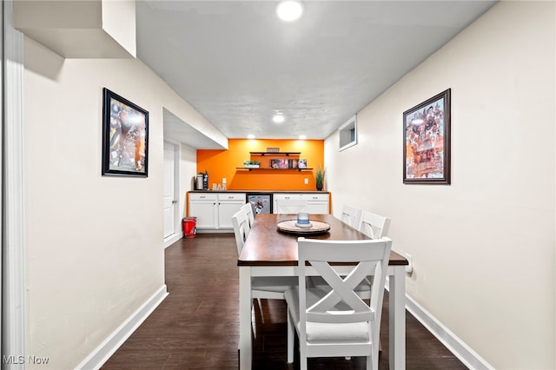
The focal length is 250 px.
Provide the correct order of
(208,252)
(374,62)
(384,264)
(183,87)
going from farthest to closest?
(208,252) → (183,87) → (374,62) → (384,264)

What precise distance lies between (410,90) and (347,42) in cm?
87

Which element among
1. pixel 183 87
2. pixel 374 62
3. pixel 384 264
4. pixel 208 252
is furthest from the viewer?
pixel 208 252

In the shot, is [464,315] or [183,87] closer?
[464,315]

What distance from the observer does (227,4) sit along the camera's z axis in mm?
1373

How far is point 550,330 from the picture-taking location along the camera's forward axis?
3.74 ft

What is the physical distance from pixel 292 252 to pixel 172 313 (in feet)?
4.73

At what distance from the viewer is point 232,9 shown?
1414mm

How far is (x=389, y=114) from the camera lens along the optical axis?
2.61 metres

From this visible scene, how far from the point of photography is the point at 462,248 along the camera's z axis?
1637 millimetres

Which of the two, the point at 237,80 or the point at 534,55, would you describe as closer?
the point at 534,55

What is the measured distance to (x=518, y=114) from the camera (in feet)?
4.15

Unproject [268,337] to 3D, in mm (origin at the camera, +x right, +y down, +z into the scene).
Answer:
(-68, 1130, 1830)

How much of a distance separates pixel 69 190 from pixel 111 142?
0.45m

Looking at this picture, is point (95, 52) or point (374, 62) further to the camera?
point (374, 62)

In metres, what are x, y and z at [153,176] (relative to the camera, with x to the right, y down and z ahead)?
(-1.14, -0.08, 2.25)

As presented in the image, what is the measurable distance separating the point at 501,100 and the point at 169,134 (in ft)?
12.4

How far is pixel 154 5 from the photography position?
4.51 feet

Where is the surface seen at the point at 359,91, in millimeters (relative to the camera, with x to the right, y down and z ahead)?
(898, -1032, 2729)

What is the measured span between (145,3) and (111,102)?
2.13ft

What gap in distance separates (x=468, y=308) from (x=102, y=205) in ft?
7.99

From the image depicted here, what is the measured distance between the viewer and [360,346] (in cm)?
115

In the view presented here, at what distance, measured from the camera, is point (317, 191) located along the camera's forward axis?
5.36 meters
